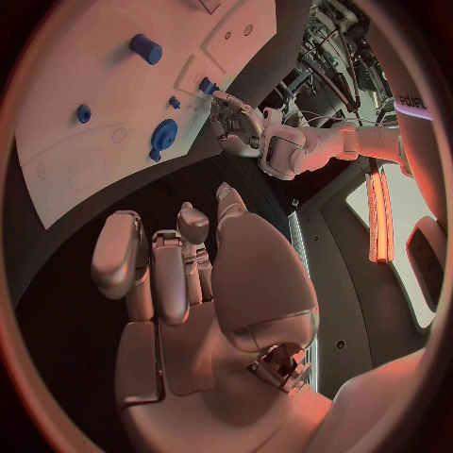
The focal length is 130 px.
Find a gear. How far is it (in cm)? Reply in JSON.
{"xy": [163, 139], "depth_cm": 20.7}
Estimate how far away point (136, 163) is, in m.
0.21
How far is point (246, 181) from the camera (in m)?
1.98
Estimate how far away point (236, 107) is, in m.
0.21
